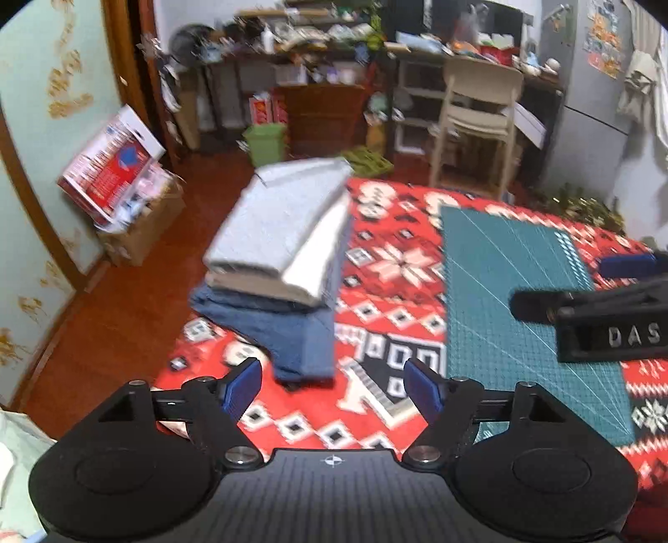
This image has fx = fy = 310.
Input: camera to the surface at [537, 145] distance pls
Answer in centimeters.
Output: Close to 135.1 cm.
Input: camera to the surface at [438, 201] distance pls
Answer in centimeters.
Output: Close to 57.5 cm.
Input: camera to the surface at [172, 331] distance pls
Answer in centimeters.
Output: Close to 100.8 cm.
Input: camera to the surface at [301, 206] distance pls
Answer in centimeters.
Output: Close to 38.1 cm.
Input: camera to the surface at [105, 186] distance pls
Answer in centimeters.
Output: Close to 103.0 cm.
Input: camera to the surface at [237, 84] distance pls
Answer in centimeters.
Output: Close to 192.0 cm.
